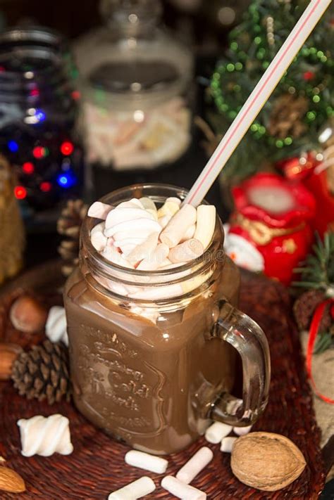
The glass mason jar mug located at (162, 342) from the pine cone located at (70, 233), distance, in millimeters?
150 millimeters
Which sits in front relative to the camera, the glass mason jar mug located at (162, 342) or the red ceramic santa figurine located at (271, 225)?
the glass mason jar mug
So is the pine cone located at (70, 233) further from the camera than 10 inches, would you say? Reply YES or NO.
YES
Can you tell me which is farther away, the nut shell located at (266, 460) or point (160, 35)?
point (160, 35)
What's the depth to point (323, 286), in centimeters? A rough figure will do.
69 centimeters
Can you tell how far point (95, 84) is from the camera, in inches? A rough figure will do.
33 inches
